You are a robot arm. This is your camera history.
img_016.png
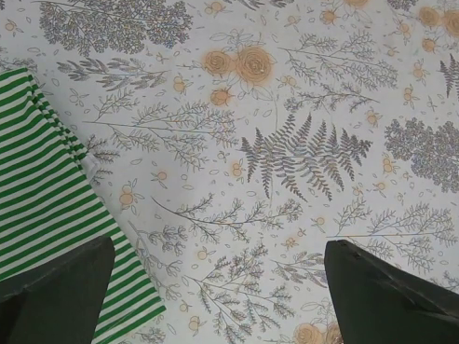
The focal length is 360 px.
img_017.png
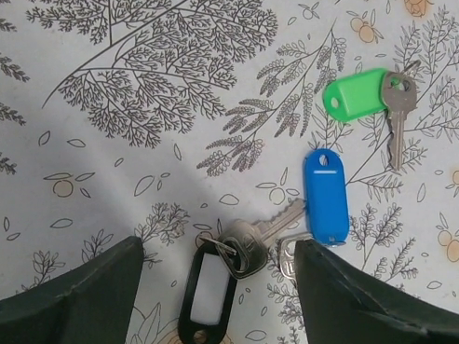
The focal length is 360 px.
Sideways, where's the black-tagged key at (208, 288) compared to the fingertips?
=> 0.4 centimeters left
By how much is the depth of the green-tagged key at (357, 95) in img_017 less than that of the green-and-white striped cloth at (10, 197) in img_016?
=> 13.6 centimeters
